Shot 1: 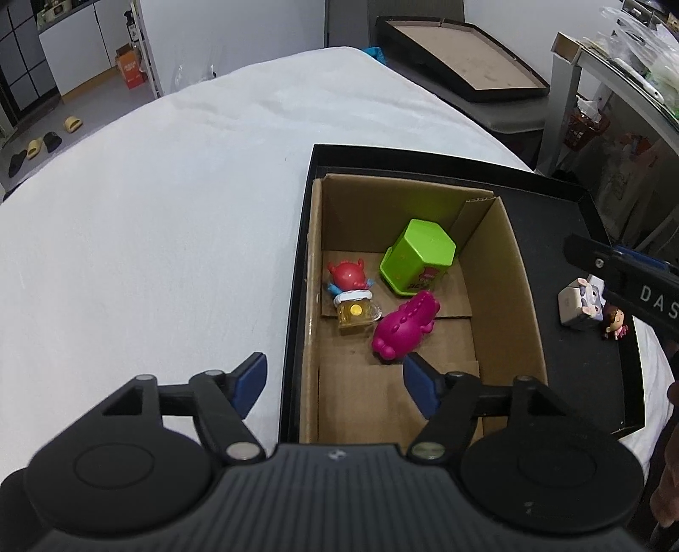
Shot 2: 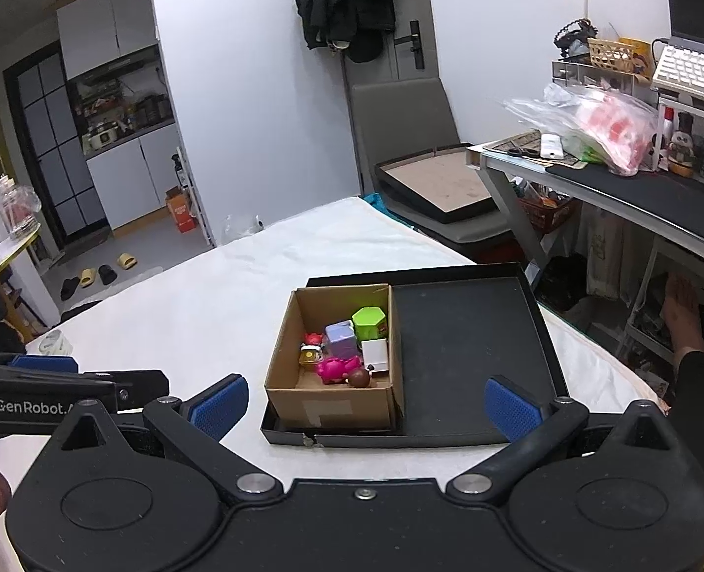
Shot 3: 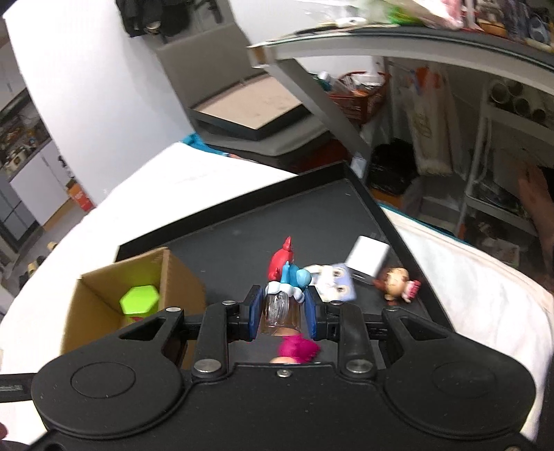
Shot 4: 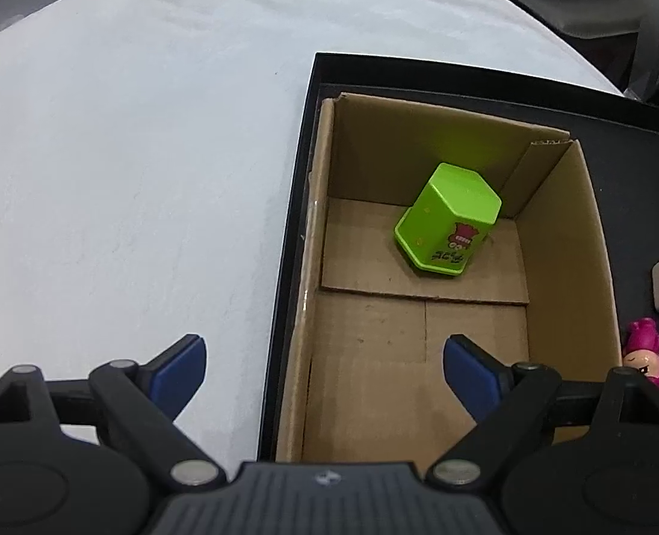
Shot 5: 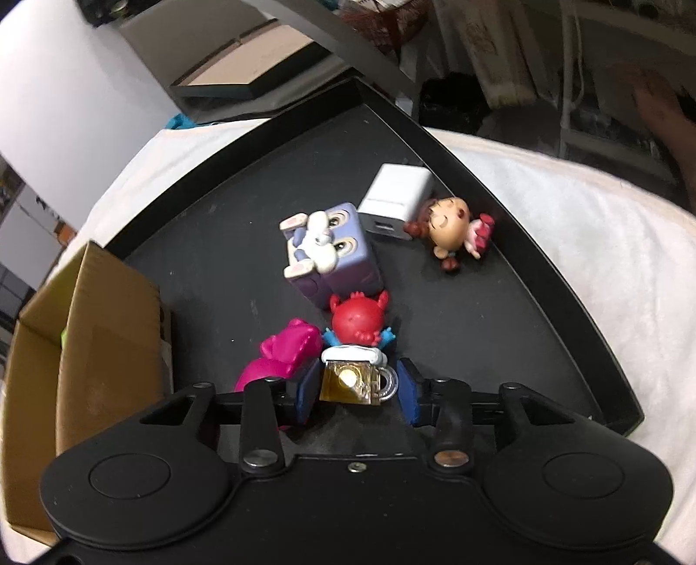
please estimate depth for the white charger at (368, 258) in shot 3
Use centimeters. Approximately 27.9 cm.
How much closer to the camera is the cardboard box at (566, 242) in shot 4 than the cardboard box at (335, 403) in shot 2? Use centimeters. 18.0 cm.
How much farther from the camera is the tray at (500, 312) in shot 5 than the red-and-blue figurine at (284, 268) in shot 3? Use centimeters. 2.4 cm.
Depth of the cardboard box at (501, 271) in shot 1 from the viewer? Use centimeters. Approximately 23.3 cm.
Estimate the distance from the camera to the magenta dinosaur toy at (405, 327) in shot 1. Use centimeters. Approximately 24.3 cm.
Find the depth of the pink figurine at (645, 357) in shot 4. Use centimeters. Approximately 25.0 cm.
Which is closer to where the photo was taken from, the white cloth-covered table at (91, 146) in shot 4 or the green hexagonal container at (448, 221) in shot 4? The green hexagonal container.
